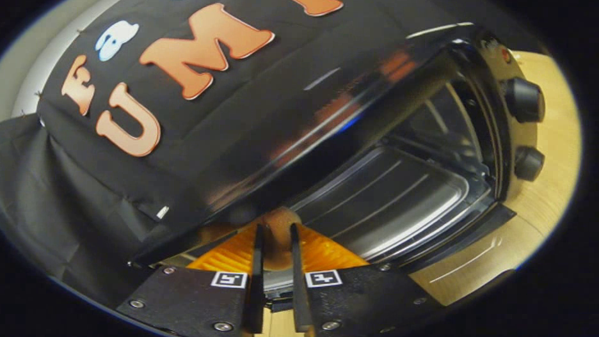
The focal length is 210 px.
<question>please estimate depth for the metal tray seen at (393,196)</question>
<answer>190 mm</answer>
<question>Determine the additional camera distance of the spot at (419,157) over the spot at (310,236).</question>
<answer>69 mm</answer>
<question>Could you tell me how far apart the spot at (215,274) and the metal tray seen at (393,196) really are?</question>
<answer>173 mm</answer>
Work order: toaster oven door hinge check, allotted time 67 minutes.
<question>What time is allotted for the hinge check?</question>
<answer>67 minutes</answer>
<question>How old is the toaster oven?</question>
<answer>Can't tell from the photo.</answer>
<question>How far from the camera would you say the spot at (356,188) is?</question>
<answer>245 mm</answer>
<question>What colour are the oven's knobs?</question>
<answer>The knobs are black.</answer>
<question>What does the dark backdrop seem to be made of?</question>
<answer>Fabric</answer>
